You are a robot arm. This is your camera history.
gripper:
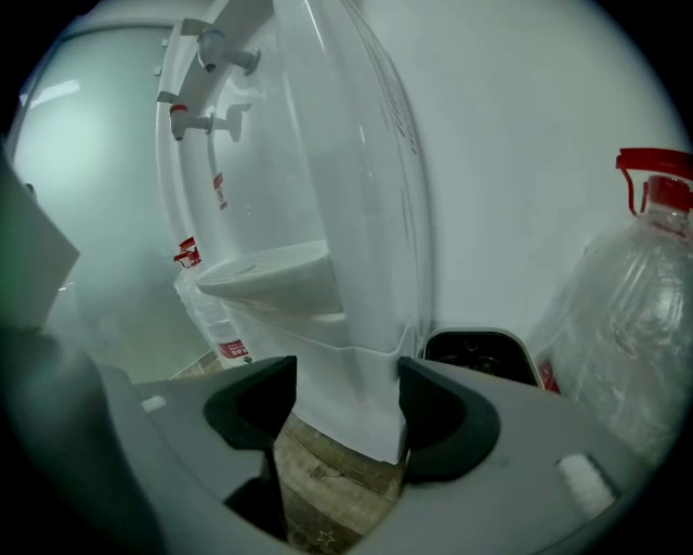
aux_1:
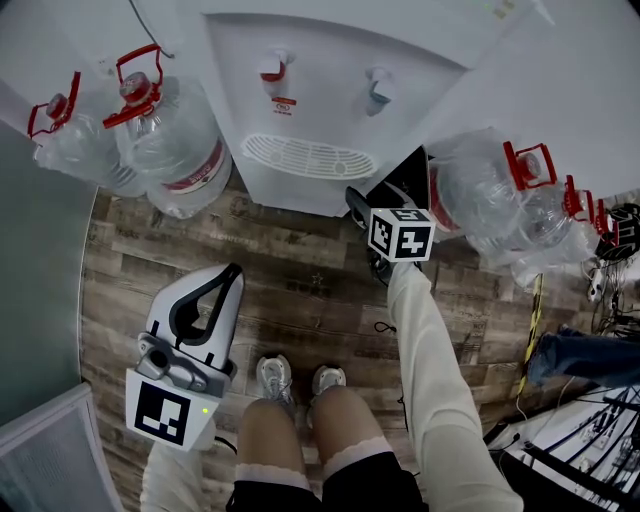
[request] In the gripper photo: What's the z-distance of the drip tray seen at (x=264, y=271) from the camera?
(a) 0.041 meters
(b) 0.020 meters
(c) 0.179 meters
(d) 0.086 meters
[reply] d
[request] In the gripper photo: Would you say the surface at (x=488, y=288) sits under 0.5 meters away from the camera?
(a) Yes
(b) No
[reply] a
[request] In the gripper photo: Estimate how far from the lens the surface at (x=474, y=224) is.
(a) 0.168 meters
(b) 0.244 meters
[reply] b
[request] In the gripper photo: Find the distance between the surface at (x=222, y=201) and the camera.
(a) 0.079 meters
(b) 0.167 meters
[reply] b
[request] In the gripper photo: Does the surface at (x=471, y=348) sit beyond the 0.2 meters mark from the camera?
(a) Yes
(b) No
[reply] a
